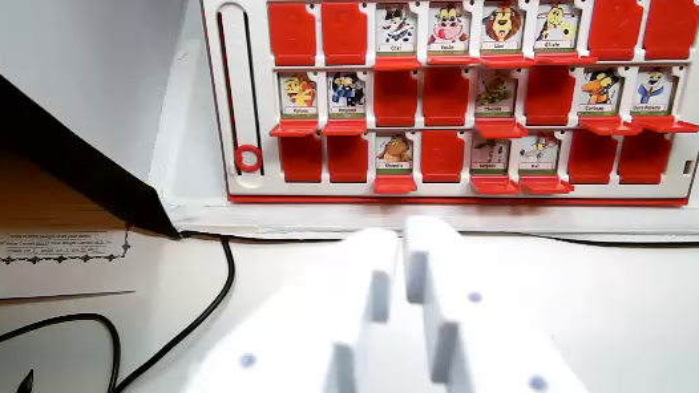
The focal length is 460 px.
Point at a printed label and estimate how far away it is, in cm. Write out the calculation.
Location: (447, 16)
Opposite edges: (429, 28), (468, 28)
Apparent size = 468 - 429 = 39 px
True size ≈ 2.4 cm
Depth = focal length · true size / apparent size = 460 · 2.4 / 39 = 28.3 cm
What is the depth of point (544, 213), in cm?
32.2
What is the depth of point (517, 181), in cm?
31.2
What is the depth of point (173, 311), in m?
0.32
